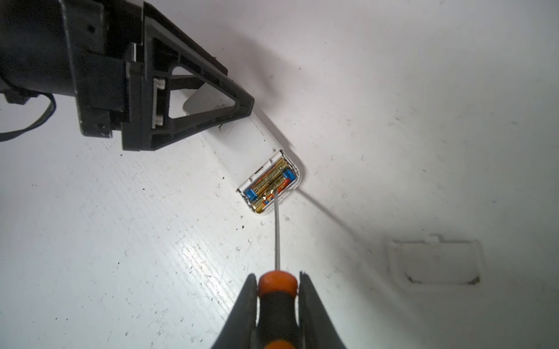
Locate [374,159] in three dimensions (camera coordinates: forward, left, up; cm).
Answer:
(16.0, -7.8, 0.9)

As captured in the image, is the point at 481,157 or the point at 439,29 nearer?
the point at 481,157

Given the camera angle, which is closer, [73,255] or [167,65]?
[167,65]

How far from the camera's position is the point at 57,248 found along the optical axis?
20.8 cm

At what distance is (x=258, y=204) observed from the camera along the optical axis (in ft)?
0.53

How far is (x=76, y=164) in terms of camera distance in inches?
9.08

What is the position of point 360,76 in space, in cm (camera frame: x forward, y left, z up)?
(18.0, -7.4, 8.1)

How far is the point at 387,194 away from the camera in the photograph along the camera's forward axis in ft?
0.50

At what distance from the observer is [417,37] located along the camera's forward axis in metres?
0.18

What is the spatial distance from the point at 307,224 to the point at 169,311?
137 mm

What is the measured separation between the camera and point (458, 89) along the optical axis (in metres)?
0.16

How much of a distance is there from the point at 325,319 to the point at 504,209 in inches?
6.18

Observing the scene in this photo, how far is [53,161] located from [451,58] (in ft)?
1.43

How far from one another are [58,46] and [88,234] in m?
0.18

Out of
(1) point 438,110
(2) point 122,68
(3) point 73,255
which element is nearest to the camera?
(2) point 122,68

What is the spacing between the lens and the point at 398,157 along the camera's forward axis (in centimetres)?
15.7

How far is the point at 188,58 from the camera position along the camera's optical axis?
0.11 m

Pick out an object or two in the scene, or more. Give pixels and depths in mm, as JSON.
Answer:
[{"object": "white remote control", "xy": [251, 139], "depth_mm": 170}, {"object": "orange-and-black screwdriver", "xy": [277, 302], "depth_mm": 78}, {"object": "detached white battery cover", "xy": [435, 259], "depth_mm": 129}]
